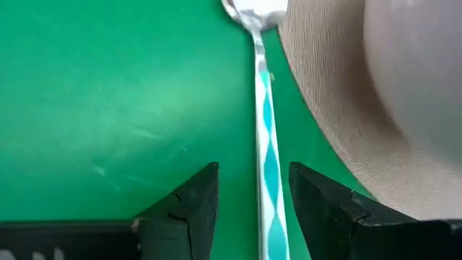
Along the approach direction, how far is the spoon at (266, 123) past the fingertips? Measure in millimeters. 23 millimeters
